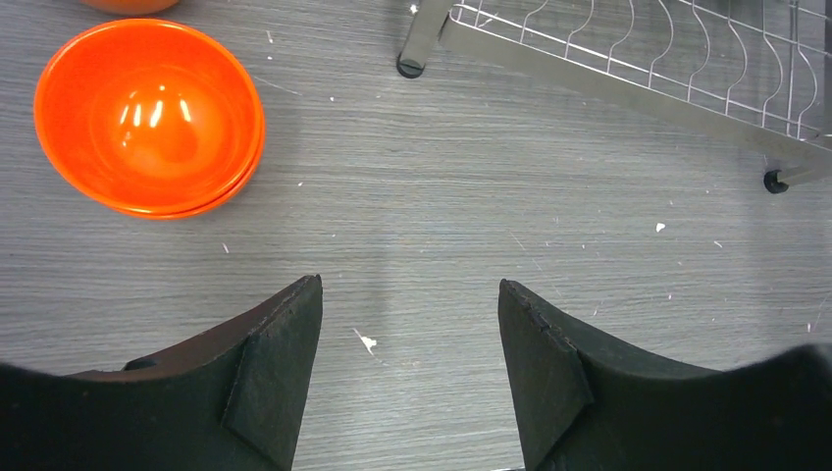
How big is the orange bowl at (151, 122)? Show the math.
Actual span: about 11.0 cm
Opposite edges: (76, 188), (220, 44)
Span in the image = sqrt((220 - 76)^2 + (188 - 44)^2) = 204 px
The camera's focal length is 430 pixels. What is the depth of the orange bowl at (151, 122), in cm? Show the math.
Depth = focal length * actual span / span in the image = 430 * 11.0 / 204 = 23.2 cm
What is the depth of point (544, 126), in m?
0.368
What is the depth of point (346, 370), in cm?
30.4
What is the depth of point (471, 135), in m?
0.351
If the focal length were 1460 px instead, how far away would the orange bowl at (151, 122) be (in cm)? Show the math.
Depth = focal length * actual span / span in the image = 1460 * 11.0 / 204 = 78.7 cm
